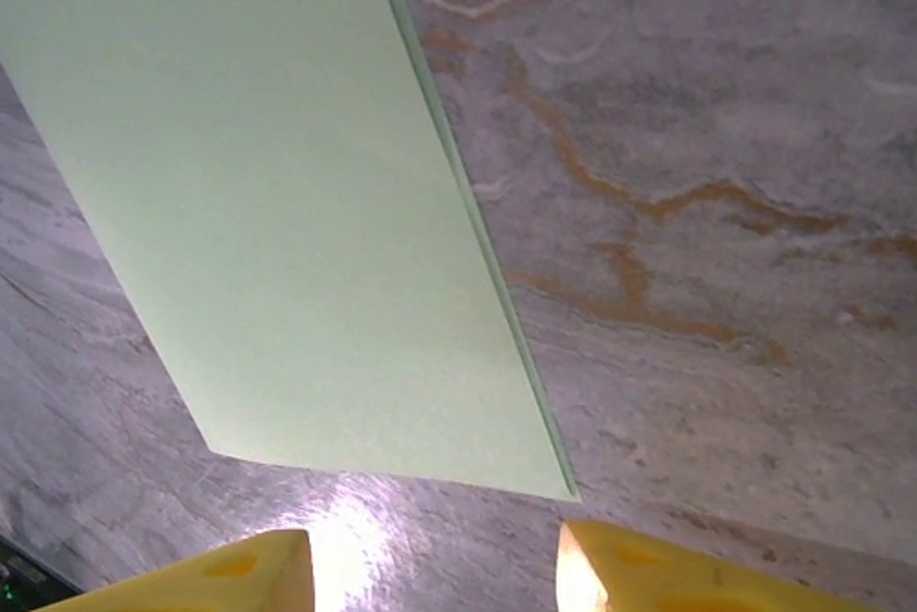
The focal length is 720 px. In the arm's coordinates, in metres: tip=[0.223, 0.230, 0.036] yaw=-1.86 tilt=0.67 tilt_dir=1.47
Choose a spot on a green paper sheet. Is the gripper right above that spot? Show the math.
Green paper sheet: pixel (193, 11)
Where the gripper would land: (528, 455)
Gap right in the image ≈ -0.059 m
Gap up in the image ≈ 0.059 m
Image right, in the arm's axes = (cos(yaw), sin(yaw)) = (cos(-1.86), sin(-1.86)) = (-0.285, -0.958)
Image up, in the arm's axes = (-sin(yaw), cos(yaw)) = (0.958, -0.285)
Move = gap right × image right + gap up × image up = -0.059 × (-0.285, -0.958) + 0.059 × (0.958, -0.285) = (0.073, 0.040) m
Target = tip + move = (0.223, 0.230) + (0.073, 0.040) = (0.296, 0.270) m
Distance to move = √(0.073² + 0.040²) = 0.083 m
Lined up (within 0.02 m)? 0.083 ≥ 0.02, so no
